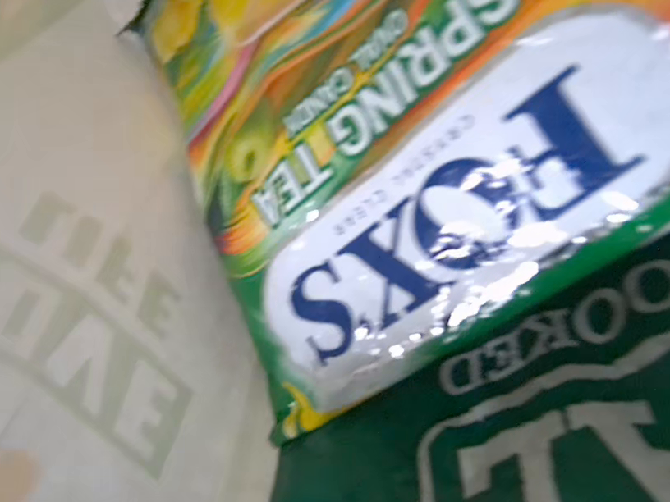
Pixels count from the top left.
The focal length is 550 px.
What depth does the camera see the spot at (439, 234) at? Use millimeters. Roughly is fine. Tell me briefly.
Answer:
Looks like 108 millimeters.
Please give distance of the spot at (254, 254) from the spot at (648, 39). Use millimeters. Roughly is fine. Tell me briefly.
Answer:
Around 87 millimeters.
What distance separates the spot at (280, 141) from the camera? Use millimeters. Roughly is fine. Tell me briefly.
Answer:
Maybe 127 millimeters.
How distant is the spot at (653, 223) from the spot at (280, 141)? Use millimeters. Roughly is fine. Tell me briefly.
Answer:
I'd say 76 millimeters.
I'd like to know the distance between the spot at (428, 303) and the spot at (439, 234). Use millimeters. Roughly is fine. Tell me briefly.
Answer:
13 millimeters or so.
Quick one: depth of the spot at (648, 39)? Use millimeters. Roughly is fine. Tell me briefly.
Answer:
That's 91 millimeters.
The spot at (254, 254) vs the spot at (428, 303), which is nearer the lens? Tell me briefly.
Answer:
It looks like the spot at (428, 303) is nearer.
